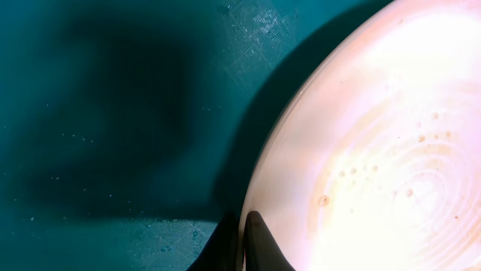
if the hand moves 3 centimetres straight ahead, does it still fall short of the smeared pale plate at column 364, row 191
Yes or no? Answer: no
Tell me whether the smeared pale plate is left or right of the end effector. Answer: right
